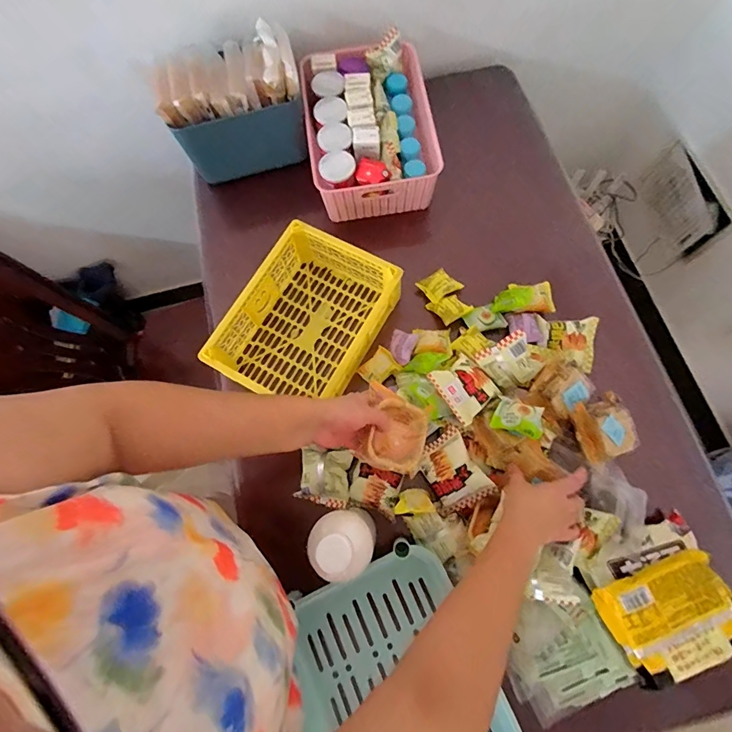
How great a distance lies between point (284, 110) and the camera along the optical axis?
0.74 m

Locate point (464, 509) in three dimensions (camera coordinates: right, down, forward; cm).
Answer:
(15.2, 21.9, 63.6)

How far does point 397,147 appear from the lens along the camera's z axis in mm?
767

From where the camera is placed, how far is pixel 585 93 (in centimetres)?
112.8

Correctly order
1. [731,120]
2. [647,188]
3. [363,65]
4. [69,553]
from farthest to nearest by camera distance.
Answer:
[647,188], [731,120], [363,65], [69,553]

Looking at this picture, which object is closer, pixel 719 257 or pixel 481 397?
pixel 481 397

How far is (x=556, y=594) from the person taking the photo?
551 millimetres

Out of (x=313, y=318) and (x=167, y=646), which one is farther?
(x=313, y=318)

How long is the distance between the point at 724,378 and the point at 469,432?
0.98m

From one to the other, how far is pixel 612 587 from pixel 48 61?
1.24 m

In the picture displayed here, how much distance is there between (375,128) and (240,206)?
0.37 metres

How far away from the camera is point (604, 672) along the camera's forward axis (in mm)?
555

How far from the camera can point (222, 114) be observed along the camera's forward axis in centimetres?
72.2

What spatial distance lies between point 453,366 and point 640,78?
40.50 inches

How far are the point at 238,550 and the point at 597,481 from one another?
535mm

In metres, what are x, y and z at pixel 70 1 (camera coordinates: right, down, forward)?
(-0.457, -0.565, 0.621)

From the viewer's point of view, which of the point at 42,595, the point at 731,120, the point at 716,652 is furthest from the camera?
the point at 731,120

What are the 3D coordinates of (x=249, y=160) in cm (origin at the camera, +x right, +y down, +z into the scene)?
(-23.4, -41.5, 81.5)

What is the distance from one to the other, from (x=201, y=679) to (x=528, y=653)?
1.566 feet

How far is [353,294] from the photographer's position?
2.544 ft

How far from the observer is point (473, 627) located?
40.0 centimetres

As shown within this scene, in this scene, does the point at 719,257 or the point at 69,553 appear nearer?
the point at 69,553

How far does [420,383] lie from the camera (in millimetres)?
704
